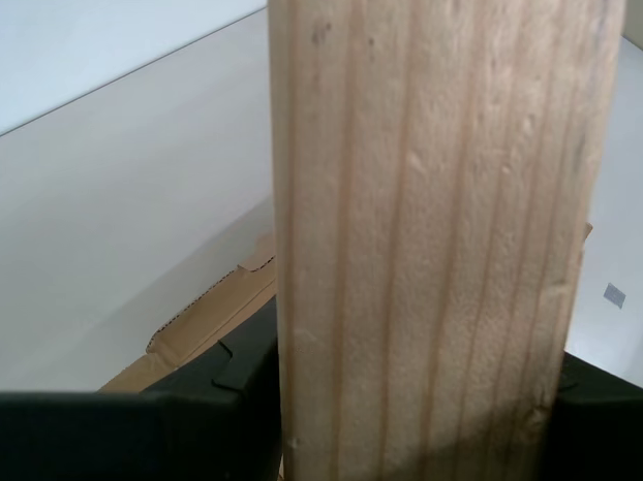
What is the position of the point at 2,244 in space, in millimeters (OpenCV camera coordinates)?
(-302, 3, 385)

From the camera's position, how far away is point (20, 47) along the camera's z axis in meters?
0.404

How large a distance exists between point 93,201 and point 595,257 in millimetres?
604

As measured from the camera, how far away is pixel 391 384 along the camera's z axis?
61 millimetres

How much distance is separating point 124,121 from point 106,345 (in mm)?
256

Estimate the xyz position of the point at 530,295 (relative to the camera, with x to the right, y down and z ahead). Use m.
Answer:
(0.031, 0.008, 0.059)

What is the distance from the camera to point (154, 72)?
506 mm

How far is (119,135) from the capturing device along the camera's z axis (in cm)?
46.0

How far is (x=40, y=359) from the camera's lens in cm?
35.3

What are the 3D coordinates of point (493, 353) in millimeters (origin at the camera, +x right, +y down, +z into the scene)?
(26, 17, 60)

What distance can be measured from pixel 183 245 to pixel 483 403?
398mm

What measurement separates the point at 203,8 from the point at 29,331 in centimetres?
43.2

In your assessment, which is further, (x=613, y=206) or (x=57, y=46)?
(x=613, y=206)

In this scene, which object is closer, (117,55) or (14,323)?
(14,323)

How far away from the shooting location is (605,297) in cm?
49.4

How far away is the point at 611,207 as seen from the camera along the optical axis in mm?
560

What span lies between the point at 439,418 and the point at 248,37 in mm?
601

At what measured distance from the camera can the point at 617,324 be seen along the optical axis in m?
0.481

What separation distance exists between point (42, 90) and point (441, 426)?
538 millimetres

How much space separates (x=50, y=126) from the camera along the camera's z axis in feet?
1.460

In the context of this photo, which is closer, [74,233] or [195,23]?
[74,233]
